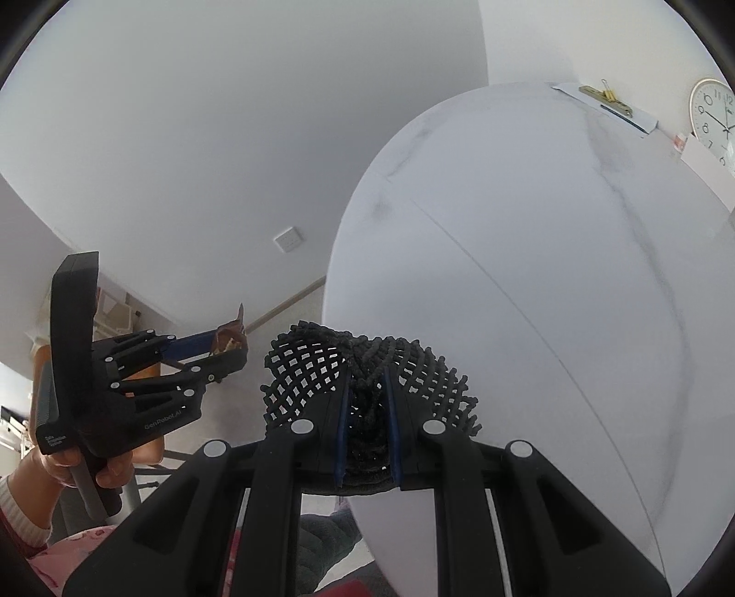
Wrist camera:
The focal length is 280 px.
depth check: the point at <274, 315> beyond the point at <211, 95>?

yes

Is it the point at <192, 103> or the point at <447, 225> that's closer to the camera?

point at <447, 225>

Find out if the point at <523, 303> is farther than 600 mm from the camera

no

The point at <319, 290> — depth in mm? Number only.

1297

